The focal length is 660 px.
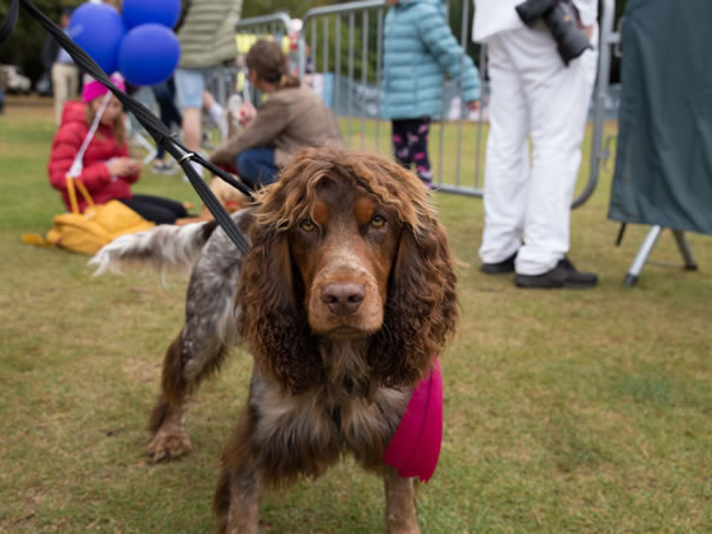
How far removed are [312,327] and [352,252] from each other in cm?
24

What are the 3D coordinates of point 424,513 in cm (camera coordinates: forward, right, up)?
(250, 26, -92)

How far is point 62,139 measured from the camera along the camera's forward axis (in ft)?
19.8

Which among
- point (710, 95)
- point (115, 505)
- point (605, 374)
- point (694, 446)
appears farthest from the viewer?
point (710, 95)

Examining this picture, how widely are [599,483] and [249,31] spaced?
32.6ft

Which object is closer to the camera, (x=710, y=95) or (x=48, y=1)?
(x=710, y=95)

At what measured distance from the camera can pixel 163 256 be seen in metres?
3.09

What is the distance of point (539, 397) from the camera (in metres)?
3.45

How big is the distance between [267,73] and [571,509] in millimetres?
4636

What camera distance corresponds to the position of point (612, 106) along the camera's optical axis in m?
8.11

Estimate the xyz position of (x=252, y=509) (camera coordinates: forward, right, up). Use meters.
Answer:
(2.12, -0.33, -0.78)

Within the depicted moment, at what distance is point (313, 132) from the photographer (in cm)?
590

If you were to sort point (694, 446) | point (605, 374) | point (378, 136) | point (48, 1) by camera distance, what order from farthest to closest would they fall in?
point (48, 1) → point (378, 136) → point (605, 374) → point (694, 446)

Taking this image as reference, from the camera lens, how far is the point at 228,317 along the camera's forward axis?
271cm

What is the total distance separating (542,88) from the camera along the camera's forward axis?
195 inches

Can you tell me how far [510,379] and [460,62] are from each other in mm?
3645

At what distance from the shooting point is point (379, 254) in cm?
190

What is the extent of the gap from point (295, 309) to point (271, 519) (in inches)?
37.9

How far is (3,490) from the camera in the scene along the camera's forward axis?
2.56 metres

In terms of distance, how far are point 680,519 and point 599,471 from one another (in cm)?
38

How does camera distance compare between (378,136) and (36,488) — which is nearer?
(36,488)

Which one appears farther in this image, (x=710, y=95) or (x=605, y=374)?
(x=710, y=95)

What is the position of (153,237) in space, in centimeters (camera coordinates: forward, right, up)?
(309, -95, 14)
